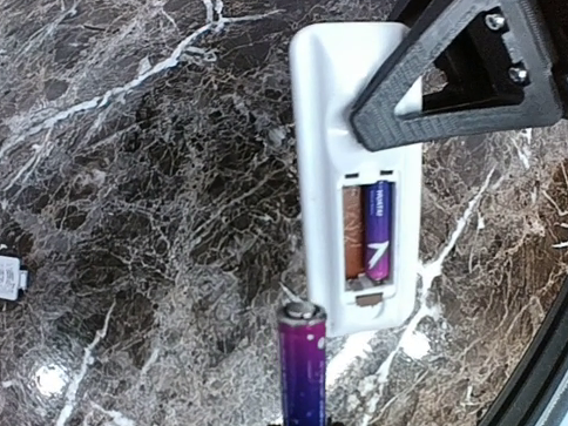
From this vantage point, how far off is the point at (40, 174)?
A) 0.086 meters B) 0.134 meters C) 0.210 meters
C

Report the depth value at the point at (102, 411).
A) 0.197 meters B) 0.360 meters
A

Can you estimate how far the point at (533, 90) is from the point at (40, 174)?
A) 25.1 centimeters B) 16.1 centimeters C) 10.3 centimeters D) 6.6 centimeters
A

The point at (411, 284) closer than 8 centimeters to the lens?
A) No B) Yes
A

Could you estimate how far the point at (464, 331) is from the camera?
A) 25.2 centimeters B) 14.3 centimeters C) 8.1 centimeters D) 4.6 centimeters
A

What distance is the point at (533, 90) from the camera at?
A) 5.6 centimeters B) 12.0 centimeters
B

